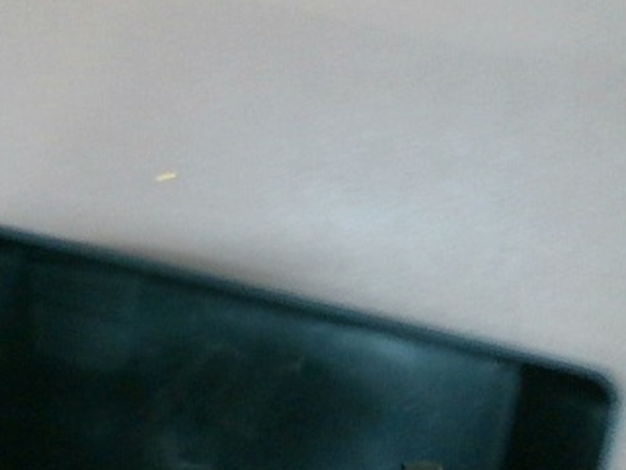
Input: From the viewpoint of this shot, is the spot at [96, 424] under 20 centimetres away? Return JSON.
Output: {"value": false}
Input: Could you check if the spot at [504, 53] is closer to the camera than 23 centimetres? Return JSON.
Output: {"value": false}
Input: What's the camera depth reading for the spot at [344, 135] in cm? Return JSON.
Output: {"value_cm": 41.6}
Input: the depth at the spot at [223, 84] in cm? Return JSON.
Output: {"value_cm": 41.3}
Input: How far is the spot at [621, 270] from where the picture was taken in cm? Return JSON.
Output: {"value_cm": 42.2}
